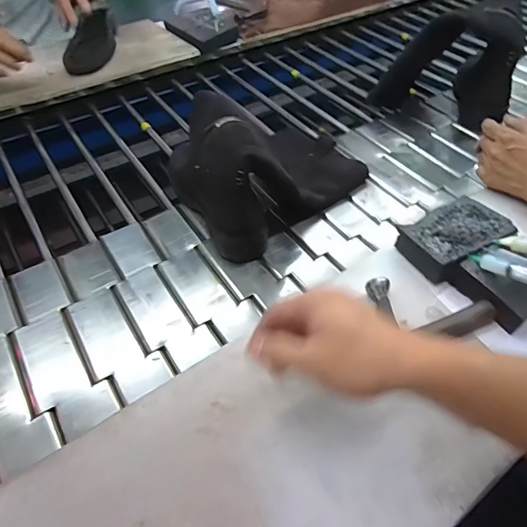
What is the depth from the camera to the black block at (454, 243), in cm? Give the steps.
Edges: (407, 261), (489, 207)
True size across the line of sight ≈ 12.2 cm
Size in pixels = √((489 - 407)² + (261 - 207)²) = 98 px
Focal length ≈ 410 px
Distance = focal length · true size / size in pixels = 410 · 12.2 / 98 = 51.0 cm
